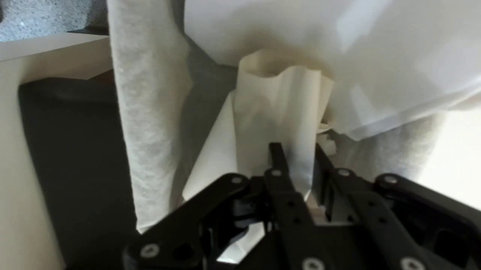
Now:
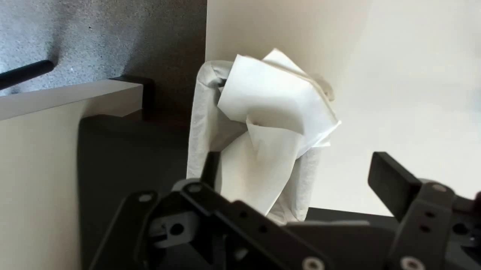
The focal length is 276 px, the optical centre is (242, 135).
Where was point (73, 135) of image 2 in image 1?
[11, 109]
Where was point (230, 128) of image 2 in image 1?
[220, 82]
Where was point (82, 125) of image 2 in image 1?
[22, 93]
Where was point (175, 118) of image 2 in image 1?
hidden
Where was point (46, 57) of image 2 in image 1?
out of view
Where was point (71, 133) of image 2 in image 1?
[7, 106]
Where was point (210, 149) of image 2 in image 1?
[180, 128]
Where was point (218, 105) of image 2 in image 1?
[185, 31]
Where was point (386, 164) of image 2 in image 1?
on the gripper
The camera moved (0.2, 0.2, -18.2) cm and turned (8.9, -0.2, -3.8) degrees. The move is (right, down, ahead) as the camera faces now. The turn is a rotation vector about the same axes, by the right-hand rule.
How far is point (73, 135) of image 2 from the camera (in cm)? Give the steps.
Match in image 1: (11, 109)
Lens distortion: small
Corrected for the turn = (11, 109) rotated by (-8.9, 0.2, 3.8) degrees = (15, 137)
Disparity in x = 15 - 73 = -58 px
Pixels from centre = 15 - 242 = -227 px
Depth = (focal length · move right - pixels from centre · move ahead) / disparity = (276 · 0.2 - (-227) · (-18.2)) / (-58) = (55.2 - 4131.4) / (-58) = -4076.2 / (-58) = 70.3 cm
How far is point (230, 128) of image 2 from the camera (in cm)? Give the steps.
Match in image 1: (220, 82)
Lens distortion: small
Corrected for the turn = (220, 82) rotated by (-8.9, 0.2, 3.8) degrees = (223, 124)
Disparity in x = 223 - 230 = -7 px, too small to triangulate
Depth by eye ≈ 37.6 cm
